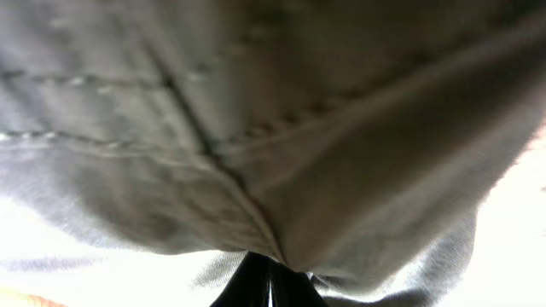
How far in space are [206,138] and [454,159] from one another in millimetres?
79

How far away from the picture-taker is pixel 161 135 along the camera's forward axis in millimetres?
91

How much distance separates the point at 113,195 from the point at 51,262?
2.59 inches

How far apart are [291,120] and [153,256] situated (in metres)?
0.10

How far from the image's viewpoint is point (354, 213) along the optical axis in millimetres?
97

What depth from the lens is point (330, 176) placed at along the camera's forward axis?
3.73 inches

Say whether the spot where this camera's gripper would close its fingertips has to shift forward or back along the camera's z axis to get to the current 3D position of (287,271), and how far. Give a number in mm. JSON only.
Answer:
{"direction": "back", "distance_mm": 27}

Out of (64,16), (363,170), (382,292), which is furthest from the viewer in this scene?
(382,292)

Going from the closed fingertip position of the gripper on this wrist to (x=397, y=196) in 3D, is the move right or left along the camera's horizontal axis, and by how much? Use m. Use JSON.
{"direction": "right", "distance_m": 0.042}

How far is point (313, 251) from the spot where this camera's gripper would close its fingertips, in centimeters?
1.9

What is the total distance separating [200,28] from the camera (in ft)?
0.23

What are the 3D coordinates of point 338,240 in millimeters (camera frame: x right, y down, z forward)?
(25, 33, 103)

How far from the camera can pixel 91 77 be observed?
3.23 inches

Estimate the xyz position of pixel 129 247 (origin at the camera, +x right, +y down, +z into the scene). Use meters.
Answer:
(-0.066, 0.044, 0.128)

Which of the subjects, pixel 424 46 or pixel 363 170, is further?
pixel 363 170

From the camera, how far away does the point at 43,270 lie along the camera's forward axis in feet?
0.47

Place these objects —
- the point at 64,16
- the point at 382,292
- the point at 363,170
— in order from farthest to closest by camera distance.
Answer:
the point at 382,292, the point at 363,170, the point at 64,16

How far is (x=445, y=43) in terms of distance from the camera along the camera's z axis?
0.07 metres

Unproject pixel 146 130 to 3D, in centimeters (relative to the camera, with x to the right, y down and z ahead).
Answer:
(-4.1, -0.7, 9.1)

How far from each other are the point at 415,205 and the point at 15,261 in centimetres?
18.3

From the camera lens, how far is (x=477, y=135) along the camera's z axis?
0.265 ft

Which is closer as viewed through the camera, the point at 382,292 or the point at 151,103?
the point at 151,103

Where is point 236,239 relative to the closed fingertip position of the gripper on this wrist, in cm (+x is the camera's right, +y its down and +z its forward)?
(-1.4, 0.1, 1.9)

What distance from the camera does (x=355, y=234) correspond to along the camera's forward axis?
102mm

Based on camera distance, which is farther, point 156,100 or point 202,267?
point 202,267

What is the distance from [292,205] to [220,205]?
1.05 inches

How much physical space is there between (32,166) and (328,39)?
11.4cm
